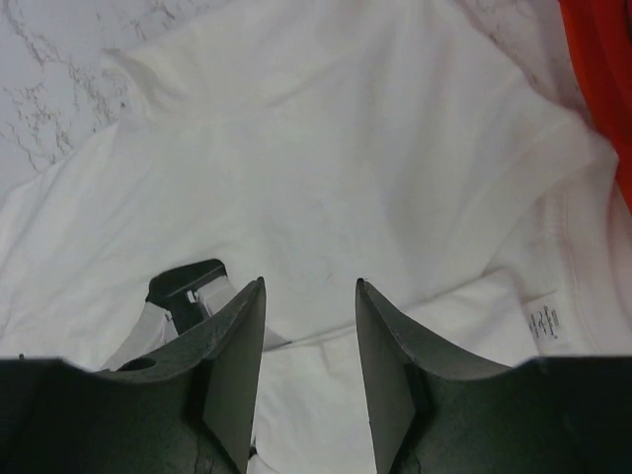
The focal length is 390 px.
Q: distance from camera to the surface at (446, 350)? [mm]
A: About 83 mm from the camera.
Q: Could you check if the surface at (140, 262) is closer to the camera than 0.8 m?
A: yes
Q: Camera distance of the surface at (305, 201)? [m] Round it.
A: It's 0.26 m away.
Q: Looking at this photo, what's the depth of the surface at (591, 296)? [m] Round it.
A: The camera is 0.20 m from the surface at (591, 296).
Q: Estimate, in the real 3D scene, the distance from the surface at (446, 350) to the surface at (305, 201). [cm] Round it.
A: 19 cm
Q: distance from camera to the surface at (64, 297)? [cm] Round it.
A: 34 cm or so.
